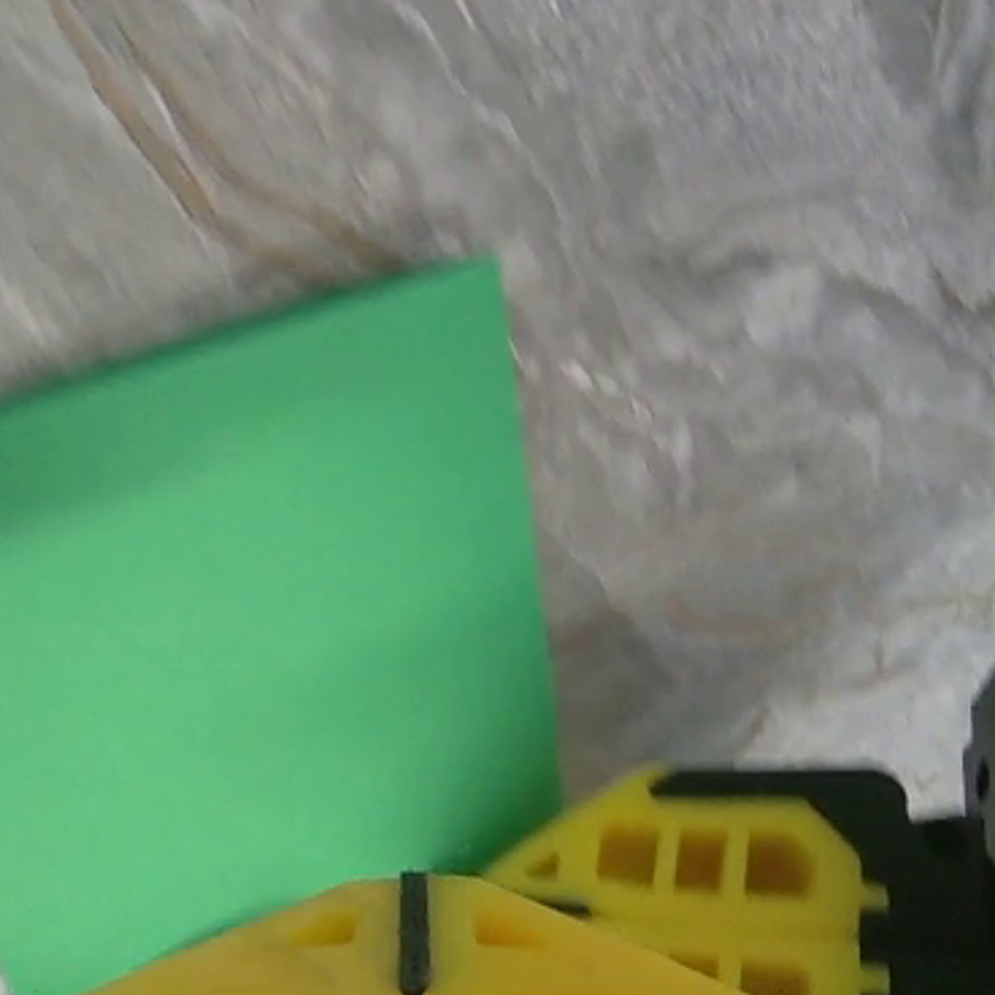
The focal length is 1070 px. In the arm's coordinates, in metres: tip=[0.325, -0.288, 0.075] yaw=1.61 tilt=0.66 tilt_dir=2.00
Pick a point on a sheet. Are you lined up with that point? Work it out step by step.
Sheet: pixel (198, 623)
Going straight down, the gripper lands at: (144, 726)
Gap right in the picture ≈ 0.009 m
Gap up in the picture ≈ 0.014 m
Picture right, in the arm's axes = (cos(yaw), sin(yaw)) = (cos(1.61), sin(1.61)) = (-0.039, 0.999)
Picture up, in the arm's axes = (-sin(yaw), cos(yaw)) = (-0.999, -0.039)
Move = gap right · picture right + gap up · picture up = 0.009 · (-0.039, 0.999) + 0.014 · (-0.999, -0.039) = (-0.014, 0.008) m
Goal = tip + move = (0.325, -0.288) + (-0.014, 0.008) = (0.311, -0.280) m
Distance to move = √((-0.014)² + 0.008²) = 0.016 m
Lined up (within 0.02 m)? 0.016 < 0.02, so yes
